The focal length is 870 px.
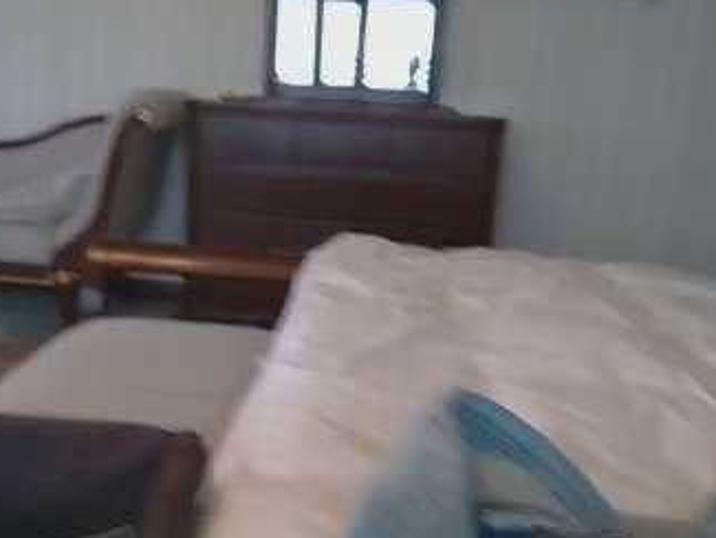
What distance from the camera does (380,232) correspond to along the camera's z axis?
3.267 metres

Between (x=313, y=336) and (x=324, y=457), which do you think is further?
(x=313, y=336)

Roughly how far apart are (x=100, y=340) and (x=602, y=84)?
2695 mm

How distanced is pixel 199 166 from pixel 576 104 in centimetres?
156.3

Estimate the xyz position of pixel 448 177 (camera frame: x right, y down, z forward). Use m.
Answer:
(0.321, -0.327, 3.238)

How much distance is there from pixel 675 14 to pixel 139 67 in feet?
7.085

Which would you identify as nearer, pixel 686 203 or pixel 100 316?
pixel 100 316

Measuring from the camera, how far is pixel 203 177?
3.237 meters

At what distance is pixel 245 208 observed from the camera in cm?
325.4

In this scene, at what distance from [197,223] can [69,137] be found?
73.5 cm

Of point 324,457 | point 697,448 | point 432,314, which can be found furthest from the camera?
point 432,314

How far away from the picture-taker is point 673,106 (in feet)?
12.095

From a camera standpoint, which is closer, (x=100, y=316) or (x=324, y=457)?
(x=324, y=457)

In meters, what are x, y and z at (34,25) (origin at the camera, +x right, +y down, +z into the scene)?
(-1.350, -1.012, 3.606)

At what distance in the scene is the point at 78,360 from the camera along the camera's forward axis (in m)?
1.446

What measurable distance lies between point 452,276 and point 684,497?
32.59 inches

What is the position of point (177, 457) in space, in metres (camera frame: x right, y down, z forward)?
(-0.124, 0.129, 0.582)

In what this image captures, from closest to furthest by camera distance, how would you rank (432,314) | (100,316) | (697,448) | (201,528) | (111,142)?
1. (201,528)
2. (697,448)
3. (432,314)
4. (100,316)
5. (111,142)

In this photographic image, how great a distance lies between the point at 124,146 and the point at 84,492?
250.3 cm

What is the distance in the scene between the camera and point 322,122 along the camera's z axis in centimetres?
321.2

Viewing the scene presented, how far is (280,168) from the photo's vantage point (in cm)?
323.3

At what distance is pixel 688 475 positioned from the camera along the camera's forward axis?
74.5cm

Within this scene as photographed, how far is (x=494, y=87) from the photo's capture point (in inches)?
144.37
